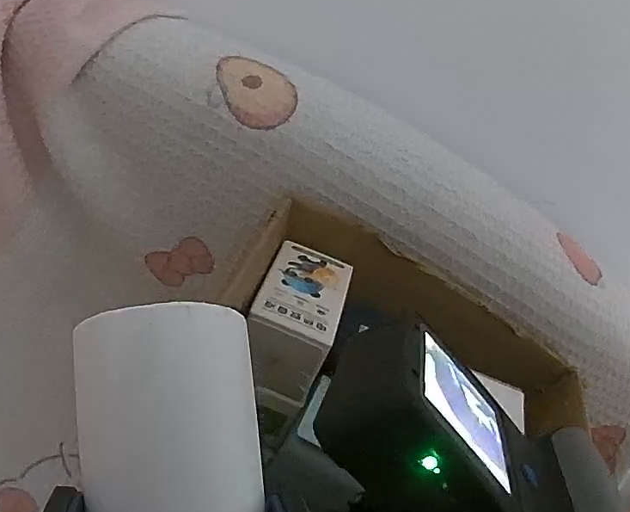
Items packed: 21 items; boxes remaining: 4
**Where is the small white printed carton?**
It is inside the open brown cardboard box.

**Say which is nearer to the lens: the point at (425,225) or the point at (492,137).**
point at (425,225)

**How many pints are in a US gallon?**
There are 8 pints in a US gallon.

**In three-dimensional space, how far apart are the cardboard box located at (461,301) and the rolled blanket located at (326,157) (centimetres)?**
12.4

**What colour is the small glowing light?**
The small glowing light is green.

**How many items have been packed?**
21 items have been packed.

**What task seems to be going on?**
Packing or unpacking a box

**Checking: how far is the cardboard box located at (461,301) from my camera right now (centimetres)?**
33.4

